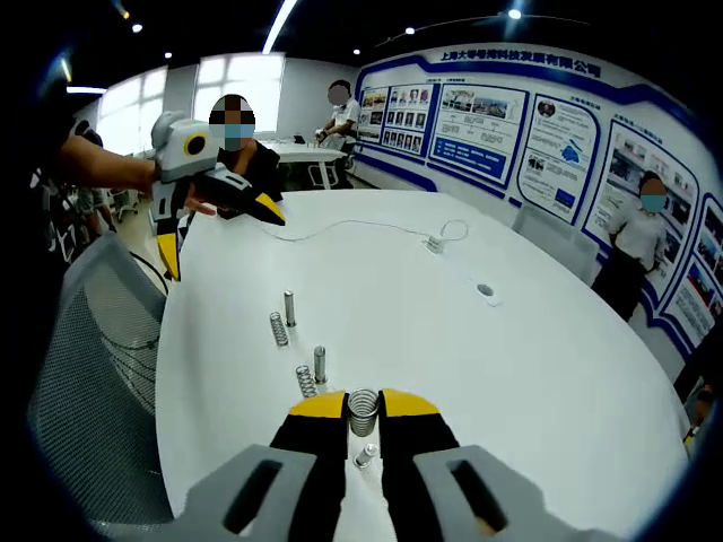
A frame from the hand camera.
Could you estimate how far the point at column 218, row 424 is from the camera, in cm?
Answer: Roughly 18 centimeters
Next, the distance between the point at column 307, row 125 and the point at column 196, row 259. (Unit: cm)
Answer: Roughly 441 centimeters
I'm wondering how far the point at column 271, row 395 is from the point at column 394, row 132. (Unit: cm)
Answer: Roughly 369 centimeters
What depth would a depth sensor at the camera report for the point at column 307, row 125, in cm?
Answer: Roughly 370 centimeters
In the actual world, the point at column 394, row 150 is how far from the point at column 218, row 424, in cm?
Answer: Roughly 368 centimeters
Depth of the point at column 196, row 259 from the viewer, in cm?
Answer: Roughly 41 centimeters
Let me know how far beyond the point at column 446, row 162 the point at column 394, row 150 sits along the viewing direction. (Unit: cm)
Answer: Roughly 76 centimeters
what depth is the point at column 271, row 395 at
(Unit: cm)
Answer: Roughly 23 centimeters
